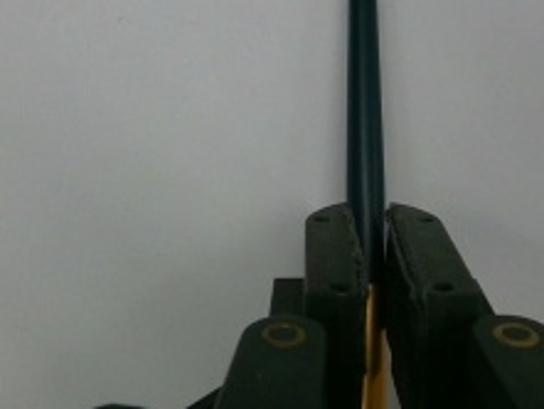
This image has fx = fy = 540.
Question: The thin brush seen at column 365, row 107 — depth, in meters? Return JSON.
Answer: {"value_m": 0.117}

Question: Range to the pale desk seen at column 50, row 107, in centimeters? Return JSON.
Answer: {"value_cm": 12.7}

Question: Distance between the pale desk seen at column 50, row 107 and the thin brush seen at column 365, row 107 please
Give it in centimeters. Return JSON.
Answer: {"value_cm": 7.1}

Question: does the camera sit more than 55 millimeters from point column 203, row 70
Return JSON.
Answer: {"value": true}

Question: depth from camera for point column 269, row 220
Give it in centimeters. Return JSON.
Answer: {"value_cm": 11.8}

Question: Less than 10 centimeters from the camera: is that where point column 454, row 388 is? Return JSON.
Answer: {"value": true}

